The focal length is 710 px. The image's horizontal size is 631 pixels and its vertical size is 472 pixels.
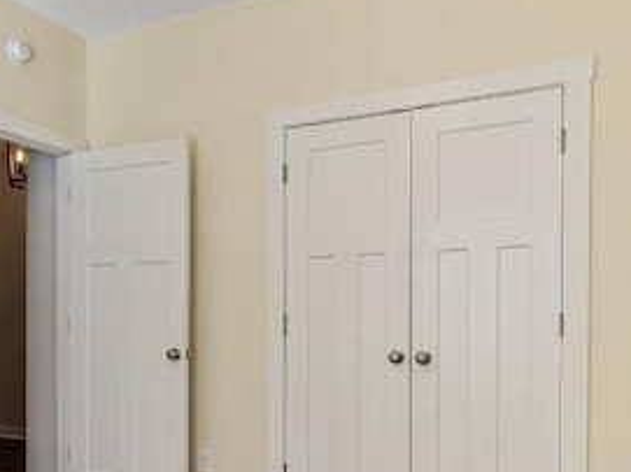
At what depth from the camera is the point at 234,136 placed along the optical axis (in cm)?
369

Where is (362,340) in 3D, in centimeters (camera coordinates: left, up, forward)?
(-20, -49, 333)

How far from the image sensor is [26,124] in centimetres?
351

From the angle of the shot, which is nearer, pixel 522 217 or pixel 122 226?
pixel 522 217

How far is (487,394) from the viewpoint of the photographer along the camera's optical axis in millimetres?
3112

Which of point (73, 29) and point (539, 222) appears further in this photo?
point (73, 29)

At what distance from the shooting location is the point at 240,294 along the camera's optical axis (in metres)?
3.59

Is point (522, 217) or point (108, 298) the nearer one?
point (522, 217)

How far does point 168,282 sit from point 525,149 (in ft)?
5.64

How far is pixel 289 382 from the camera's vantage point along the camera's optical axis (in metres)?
3.43

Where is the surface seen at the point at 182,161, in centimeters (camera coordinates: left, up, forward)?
(68, 37, 362)

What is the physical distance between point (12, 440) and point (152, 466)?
2.87 meters

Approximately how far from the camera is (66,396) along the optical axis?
3.73 metres

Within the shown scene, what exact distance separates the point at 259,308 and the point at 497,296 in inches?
42.9

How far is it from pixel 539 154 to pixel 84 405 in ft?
8.21

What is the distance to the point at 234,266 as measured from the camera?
11.9 feet

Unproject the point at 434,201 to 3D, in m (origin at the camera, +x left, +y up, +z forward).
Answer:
(-0.48, 0.14, 3.28)

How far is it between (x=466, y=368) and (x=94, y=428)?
6.34ft

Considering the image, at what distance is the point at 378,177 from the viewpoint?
3393mm

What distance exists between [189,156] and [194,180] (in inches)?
4.8

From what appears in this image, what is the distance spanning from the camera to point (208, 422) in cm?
357
